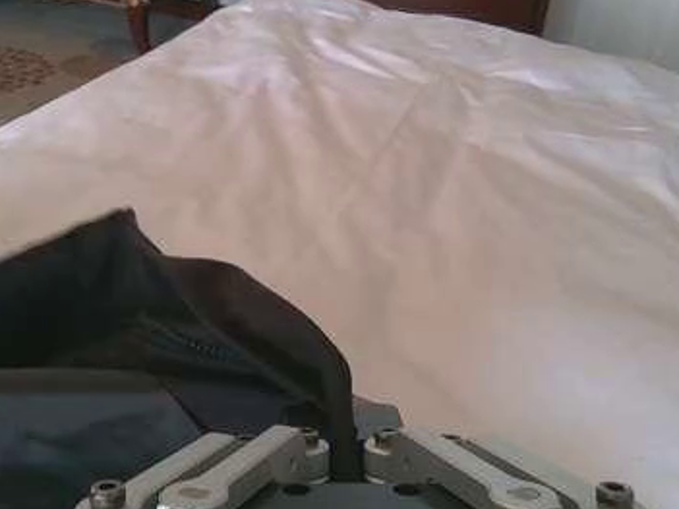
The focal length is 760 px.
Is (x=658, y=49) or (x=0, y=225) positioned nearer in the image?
(x=0, y=225)

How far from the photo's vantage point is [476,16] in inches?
112.24

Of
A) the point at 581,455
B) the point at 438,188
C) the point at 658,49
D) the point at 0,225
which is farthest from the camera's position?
the point at 658,49

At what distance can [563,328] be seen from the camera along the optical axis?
0.626 meters

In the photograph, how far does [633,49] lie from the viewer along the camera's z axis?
321.0cm

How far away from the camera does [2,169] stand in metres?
0.727

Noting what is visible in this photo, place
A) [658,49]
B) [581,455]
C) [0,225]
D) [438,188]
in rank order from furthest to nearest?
[658,49], [438,188], [0,225], [581,455]

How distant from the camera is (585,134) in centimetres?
103.5

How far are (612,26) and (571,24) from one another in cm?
16.3

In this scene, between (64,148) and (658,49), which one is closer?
(64,148)

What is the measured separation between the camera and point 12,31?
316.3 centimetres

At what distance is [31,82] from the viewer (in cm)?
269.8

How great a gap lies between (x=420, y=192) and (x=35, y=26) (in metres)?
3.013

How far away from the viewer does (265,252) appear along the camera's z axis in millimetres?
653

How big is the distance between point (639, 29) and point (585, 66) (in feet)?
7.011

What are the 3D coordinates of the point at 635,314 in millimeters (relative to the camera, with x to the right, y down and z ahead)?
(250, 51, 658)

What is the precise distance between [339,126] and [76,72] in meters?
2.188

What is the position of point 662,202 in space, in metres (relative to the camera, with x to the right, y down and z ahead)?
(0.370, -0.060, 0.889)

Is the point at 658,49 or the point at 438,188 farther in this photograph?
the point at 658,49

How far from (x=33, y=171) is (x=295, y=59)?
547 mm

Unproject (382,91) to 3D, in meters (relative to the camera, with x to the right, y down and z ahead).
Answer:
(0.060, -0.234, 1.092)

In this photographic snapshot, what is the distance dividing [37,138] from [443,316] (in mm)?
484

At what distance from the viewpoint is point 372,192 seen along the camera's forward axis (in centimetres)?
78.6
